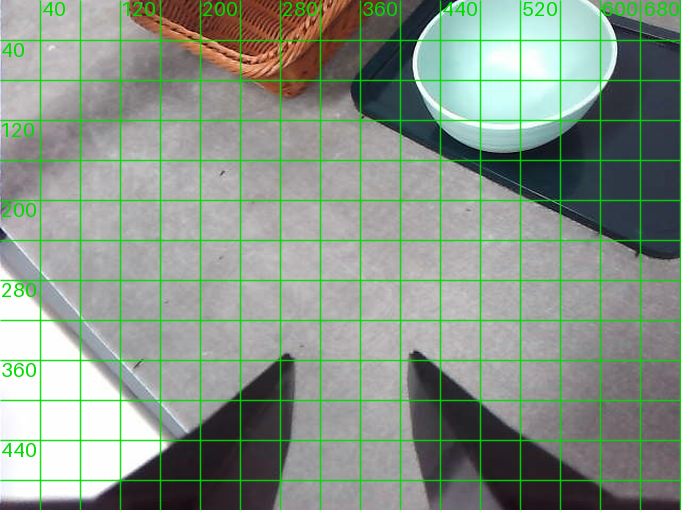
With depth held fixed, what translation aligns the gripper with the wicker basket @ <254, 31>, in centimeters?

Move the gripper 8.7 cm left and 10.3 cm up.

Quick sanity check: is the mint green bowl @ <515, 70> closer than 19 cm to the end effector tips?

No.

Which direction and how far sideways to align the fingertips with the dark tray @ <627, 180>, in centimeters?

17.6 cm right, roughly.

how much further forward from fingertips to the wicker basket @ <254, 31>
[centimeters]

38.3 cm from the fingertips.

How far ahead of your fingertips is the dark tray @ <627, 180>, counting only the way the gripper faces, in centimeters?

19.8 cm ahead.

